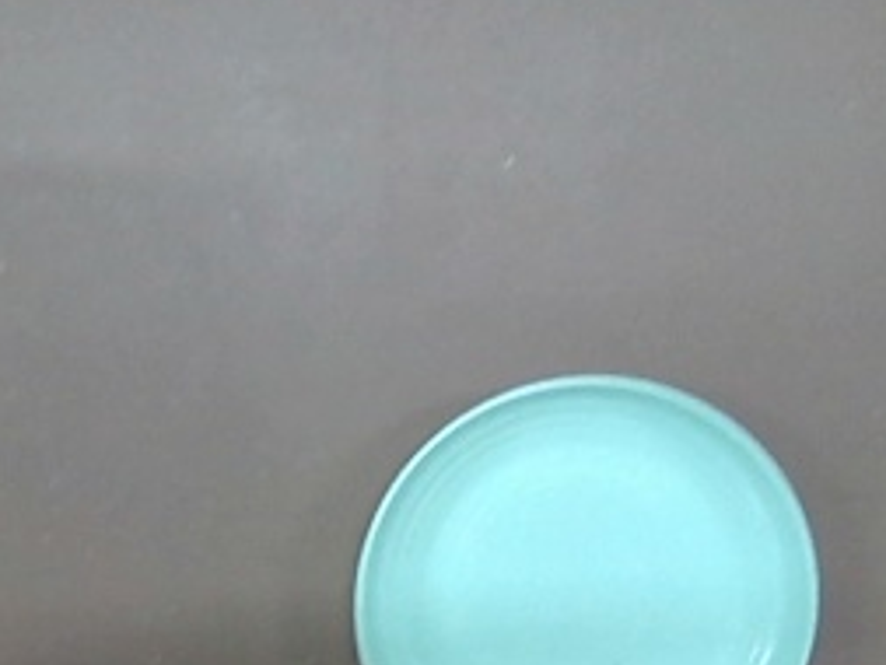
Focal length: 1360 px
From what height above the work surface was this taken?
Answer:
0.60 m
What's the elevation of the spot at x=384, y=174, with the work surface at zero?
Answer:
0.00 m
